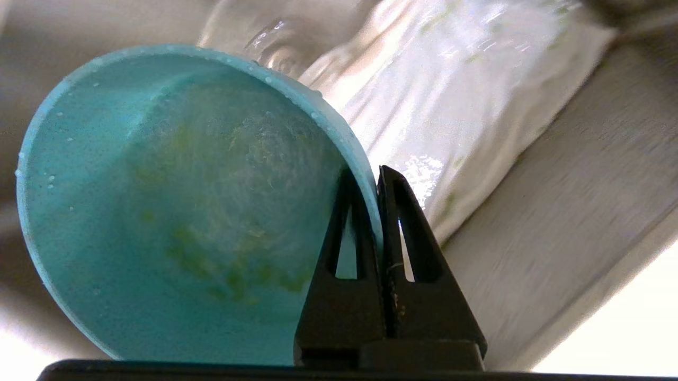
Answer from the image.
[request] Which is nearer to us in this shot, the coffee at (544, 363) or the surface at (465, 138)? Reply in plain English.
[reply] I don't see any coffee in this image.
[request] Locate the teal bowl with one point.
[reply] (158, 211)
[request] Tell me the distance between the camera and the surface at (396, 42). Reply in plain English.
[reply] From where the picture was taken, the surface at (396, 42) is about 14.8 inches away.
